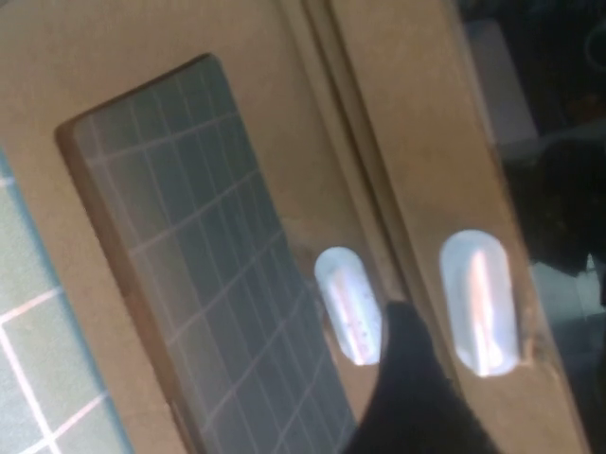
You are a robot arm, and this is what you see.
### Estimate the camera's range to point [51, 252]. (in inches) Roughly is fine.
9 inches

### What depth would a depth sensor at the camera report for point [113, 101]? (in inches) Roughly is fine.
8 inches

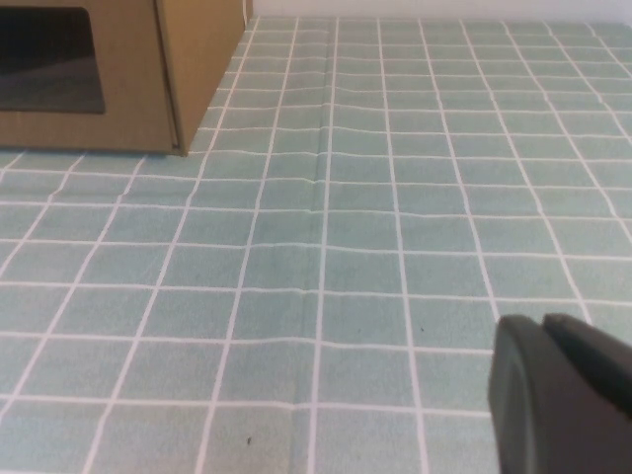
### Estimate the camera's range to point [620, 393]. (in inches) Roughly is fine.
3 inches

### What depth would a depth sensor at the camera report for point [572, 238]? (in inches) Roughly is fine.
15 inches

